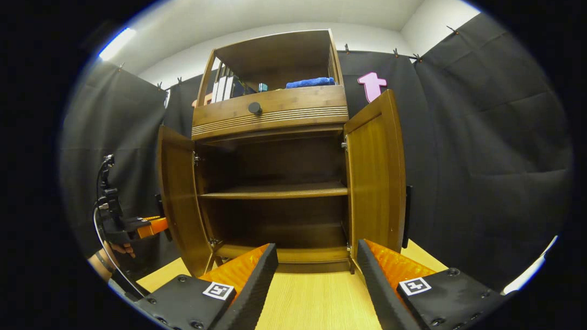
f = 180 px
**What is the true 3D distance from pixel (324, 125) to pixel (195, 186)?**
47.7 centimeters

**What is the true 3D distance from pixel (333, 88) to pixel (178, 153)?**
52.0 centimeters

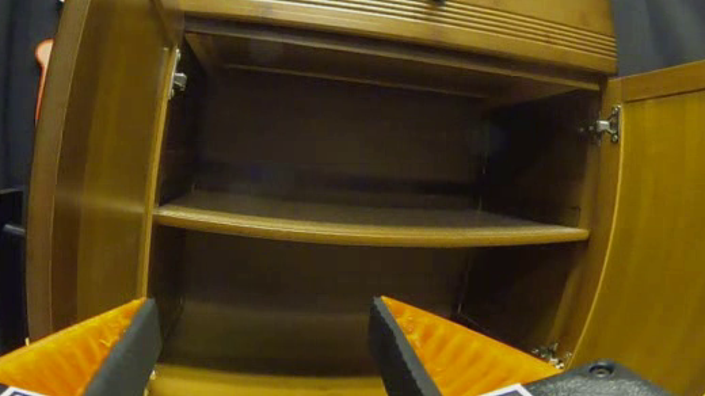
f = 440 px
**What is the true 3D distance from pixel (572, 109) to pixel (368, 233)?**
36.6 centimeters

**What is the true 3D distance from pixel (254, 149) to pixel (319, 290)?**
34.0 centimeters

